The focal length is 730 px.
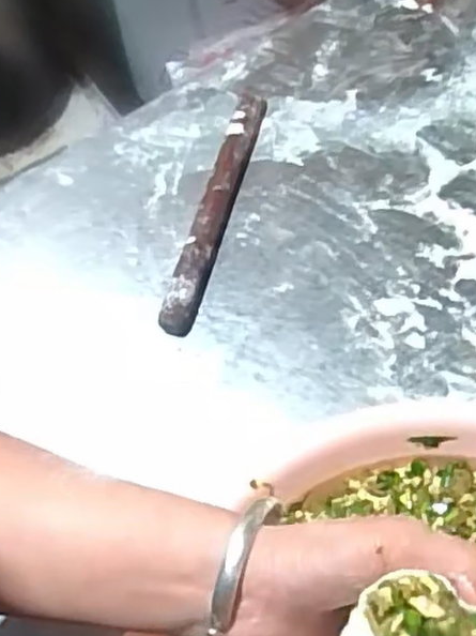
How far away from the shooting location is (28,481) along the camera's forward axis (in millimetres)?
314

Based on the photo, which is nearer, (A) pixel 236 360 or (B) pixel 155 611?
(B) pixel 155 611

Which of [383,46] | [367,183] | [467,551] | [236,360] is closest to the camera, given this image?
[467,551]

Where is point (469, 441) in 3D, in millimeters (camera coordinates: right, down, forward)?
(140, 75, 425)

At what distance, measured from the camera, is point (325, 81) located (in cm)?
74.0

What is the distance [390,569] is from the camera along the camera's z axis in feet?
0.891

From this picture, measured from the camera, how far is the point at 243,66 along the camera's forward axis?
76.3 centimetres

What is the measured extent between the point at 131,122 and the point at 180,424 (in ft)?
1.043

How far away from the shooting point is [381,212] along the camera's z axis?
653 mm

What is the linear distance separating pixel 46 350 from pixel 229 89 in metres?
0.319

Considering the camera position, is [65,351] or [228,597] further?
[65,351]

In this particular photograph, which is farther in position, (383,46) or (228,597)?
(383,46)

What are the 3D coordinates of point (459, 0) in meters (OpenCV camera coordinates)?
(0.233, -0.330, 0.764)

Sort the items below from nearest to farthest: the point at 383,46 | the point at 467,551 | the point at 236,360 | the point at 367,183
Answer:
the point at 467,551, the point at 236,360, the point at 367,183, the point at 383,46

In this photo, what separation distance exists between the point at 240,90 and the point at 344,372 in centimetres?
32.7

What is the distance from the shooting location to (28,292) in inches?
26.33

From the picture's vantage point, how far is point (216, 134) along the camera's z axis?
72.3cm

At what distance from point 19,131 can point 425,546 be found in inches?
49.20

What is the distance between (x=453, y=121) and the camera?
2.266 ft

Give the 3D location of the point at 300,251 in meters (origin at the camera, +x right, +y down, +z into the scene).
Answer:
(0.057, -0.058, 0.647)

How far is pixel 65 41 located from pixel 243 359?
1.006 metres

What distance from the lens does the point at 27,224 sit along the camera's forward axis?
0.705 m

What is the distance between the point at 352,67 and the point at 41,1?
2.645ft
